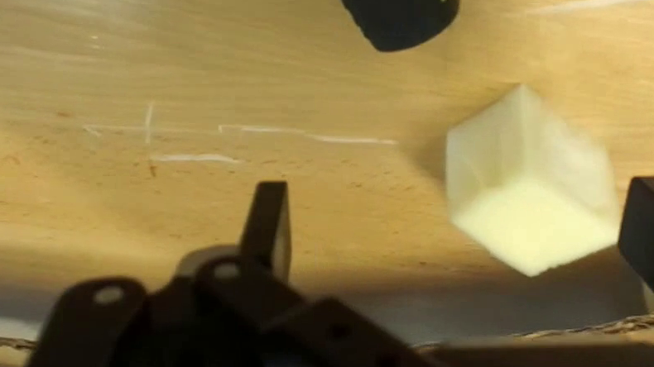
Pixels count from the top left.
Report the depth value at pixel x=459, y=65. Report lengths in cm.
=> 22 centimeters or so.
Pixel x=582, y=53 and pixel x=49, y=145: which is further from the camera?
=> Pixel x=49, y=145 lies farther out.
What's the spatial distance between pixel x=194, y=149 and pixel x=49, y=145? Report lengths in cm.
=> Best guess: 7 centimeters.
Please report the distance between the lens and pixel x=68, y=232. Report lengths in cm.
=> Depth: 33 centimeters.
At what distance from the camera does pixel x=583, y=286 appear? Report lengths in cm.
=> 30 centimeters or so.
